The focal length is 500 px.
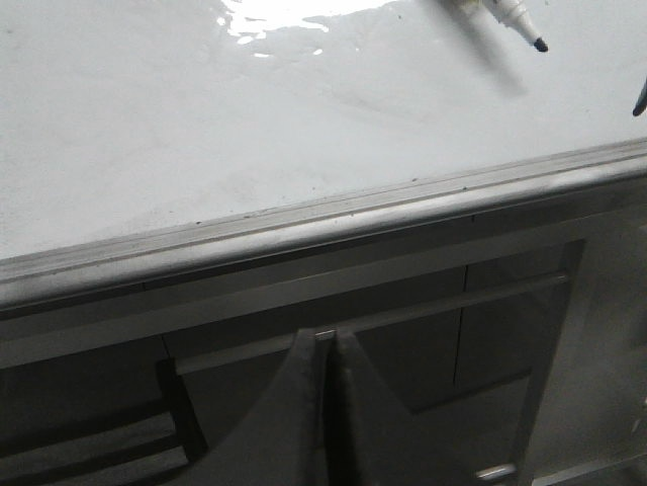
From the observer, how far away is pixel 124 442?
347 mm

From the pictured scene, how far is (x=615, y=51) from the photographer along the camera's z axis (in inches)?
11.04

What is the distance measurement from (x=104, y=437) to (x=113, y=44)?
25.3 centimetres

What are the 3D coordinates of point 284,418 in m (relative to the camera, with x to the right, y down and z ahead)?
(-0.006, 0.029, 0.076)

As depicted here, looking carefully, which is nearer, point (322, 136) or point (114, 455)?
point (322, 136)

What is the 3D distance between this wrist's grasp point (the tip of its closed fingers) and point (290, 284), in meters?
0.15

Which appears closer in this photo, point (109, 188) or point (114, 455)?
point (109, 188)

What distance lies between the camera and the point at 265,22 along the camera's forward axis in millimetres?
256

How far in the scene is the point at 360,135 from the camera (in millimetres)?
256

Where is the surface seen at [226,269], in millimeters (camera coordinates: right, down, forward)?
(-46, 22, 238)

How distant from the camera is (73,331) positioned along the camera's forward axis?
0.24m

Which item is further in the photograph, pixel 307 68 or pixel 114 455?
pixel 114 455

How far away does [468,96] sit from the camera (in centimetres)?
26.6

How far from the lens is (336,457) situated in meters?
0.09

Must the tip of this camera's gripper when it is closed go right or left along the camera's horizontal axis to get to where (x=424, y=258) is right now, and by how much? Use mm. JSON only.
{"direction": "right", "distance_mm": 56}

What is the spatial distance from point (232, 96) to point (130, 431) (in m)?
0.24

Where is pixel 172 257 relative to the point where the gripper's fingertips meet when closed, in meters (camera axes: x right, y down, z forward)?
(-0.068, -0.017, 0.111)

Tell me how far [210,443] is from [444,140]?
277mm

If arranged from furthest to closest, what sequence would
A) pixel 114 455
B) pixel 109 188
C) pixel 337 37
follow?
pixel 114 455, pixel 337 37, pixel 109 188

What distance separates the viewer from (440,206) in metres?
0.25

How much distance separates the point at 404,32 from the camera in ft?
0.87

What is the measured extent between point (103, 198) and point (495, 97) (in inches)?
8.10

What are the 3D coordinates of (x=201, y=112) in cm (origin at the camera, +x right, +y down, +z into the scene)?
(-6.1, -5.4, 24.7)

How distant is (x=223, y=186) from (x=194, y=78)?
5.6 cm

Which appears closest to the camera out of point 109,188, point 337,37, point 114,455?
point 109,188

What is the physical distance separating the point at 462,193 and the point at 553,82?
0.08 metres

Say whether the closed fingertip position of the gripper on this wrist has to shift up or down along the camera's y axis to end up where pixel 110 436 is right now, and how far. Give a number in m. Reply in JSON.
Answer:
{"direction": "down", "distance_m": 0.111}
